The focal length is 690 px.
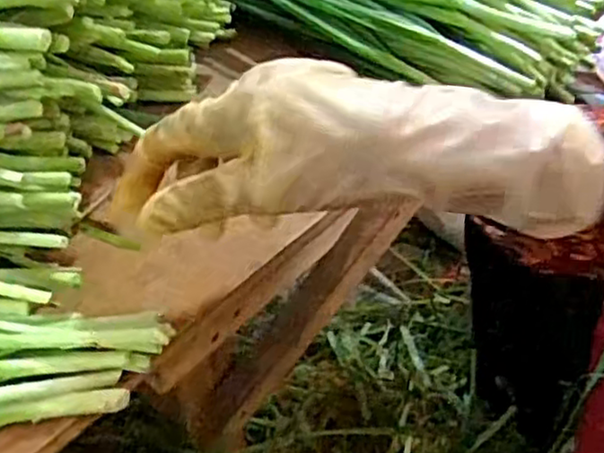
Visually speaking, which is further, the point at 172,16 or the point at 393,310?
the point at 393,310

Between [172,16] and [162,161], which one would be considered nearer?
[162,161]

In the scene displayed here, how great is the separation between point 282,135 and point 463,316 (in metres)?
0.66

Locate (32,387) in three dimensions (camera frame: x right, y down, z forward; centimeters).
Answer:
(-11.3, 6.7, 30.0)

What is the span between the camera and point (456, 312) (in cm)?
87.1

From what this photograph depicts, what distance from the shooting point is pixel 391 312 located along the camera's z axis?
85.7cm

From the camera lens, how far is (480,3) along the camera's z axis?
43.8cm

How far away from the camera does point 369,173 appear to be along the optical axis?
0.27m

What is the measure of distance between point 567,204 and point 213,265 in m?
0.18

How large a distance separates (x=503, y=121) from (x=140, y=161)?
0.512ft

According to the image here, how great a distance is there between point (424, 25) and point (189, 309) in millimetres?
234

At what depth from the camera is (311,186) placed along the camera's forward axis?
0.27 meters

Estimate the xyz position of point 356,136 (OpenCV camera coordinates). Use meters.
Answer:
(0.021, -0.034, 0.262)

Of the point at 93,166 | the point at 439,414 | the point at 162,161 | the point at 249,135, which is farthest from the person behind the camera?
the point at 439,414

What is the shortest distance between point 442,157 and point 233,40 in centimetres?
28.1

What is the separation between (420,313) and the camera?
864 millimetres

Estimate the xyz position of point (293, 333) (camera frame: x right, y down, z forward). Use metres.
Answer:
(-0.005, 0.067, 0.444)

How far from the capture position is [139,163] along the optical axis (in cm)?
30.7

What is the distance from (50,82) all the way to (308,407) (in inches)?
14.24

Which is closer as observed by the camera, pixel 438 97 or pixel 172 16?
pixel 438 97

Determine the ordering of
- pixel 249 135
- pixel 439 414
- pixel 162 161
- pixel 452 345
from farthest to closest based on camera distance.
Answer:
pixel 452 345, pixel 439 414, pixel 162 161, pixel 249 135

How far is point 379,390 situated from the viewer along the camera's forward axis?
0.61 meters

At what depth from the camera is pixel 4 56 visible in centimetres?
31.2
